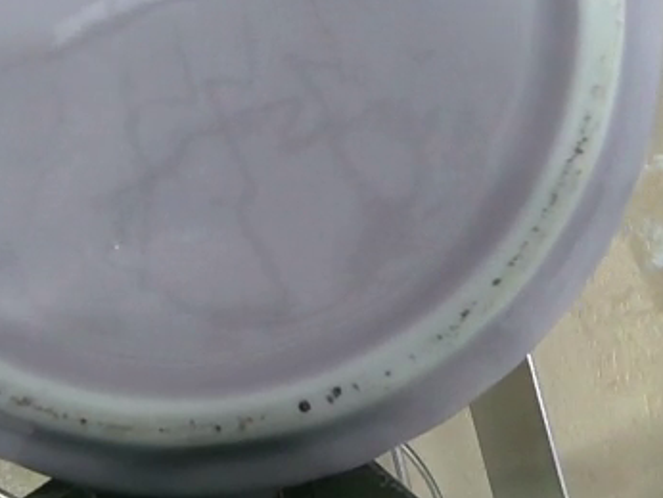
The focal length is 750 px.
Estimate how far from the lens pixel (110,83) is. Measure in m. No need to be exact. Close to 0.07 m.
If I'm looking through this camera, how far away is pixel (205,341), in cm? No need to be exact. Approximately 7 cm.
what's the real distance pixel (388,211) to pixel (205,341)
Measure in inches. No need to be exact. About 1 in.
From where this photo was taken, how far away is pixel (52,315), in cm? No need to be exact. Somewhere near 7 cm.
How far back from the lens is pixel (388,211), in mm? About 75 mm from the camera.
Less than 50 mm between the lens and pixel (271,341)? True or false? false
